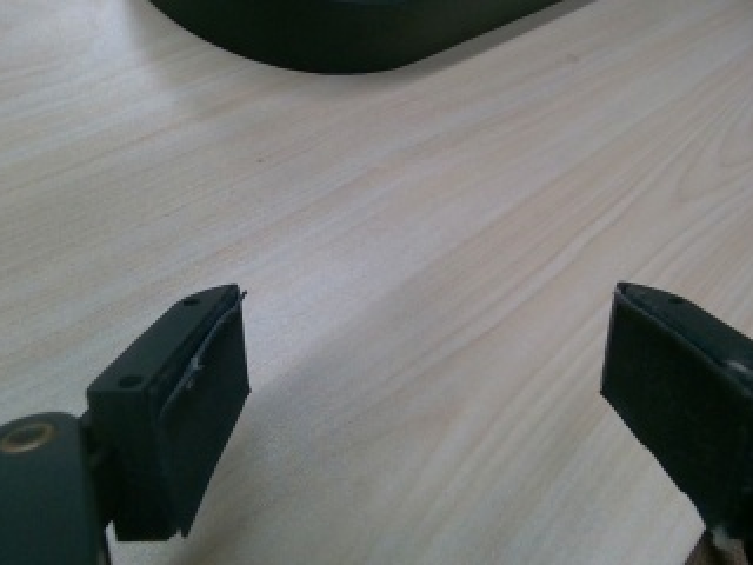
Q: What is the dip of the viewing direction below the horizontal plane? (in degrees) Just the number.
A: 59
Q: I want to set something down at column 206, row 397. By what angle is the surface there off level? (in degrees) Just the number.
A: 71
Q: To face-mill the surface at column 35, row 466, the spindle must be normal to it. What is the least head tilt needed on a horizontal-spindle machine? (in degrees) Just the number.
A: 47
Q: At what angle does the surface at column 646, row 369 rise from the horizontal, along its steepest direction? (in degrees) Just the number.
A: 79
